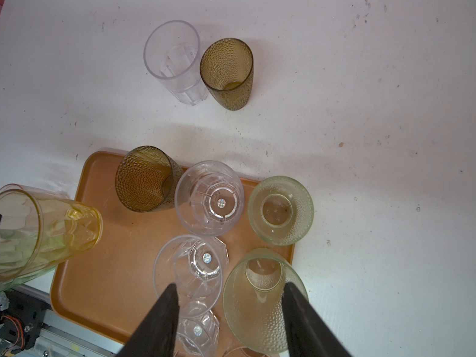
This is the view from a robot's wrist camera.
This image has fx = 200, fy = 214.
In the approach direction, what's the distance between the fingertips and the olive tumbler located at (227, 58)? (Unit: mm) 282
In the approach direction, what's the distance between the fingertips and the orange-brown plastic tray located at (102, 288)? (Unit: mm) 168
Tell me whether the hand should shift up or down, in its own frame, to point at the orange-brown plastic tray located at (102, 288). down
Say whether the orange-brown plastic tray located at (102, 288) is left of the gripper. yes
